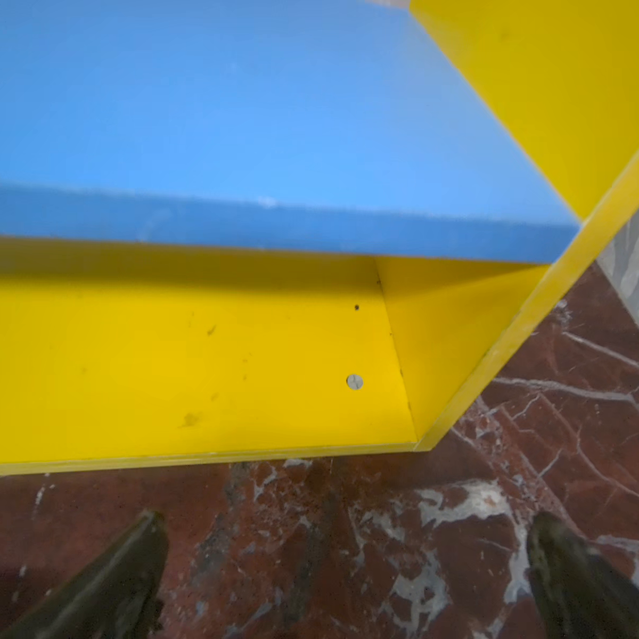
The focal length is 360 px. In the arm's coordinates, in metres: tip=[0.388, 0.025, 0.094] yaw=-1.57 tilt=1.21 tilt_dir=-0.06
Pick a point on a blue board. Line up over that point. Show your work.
Blue board: at (290, 125)
Spot straight below the gripper: (310, 585)
Gap right in the picture ≈ -0.022 m
Gap up in the picture ≈ 0.082 m
Picture right, in the arm's axes = (cos(yaw), sin(yaw)) = (cos(-1.57), sin(-1.57)) = (0.001, -1.000)
Picture up, in the arm's axes = (-sin(yaw), cos(yaw)) = (1.000, 0.001)
Move = gap right × picture right + gap up × picture up = -0.022 × (0.001, -1.000) + 0.082 × (1.000, 0.001) = (0.082, 0.022) m
New position = tip + move = (0.388, 0.025) + (0.082, 0.022) = (0.470, 0.047) m
Distance to move = √(0.082² + 0.022²) = 0.085 m
Lined up before the move (within 0.02 m)? 0.085 ≥ 0.02, so no
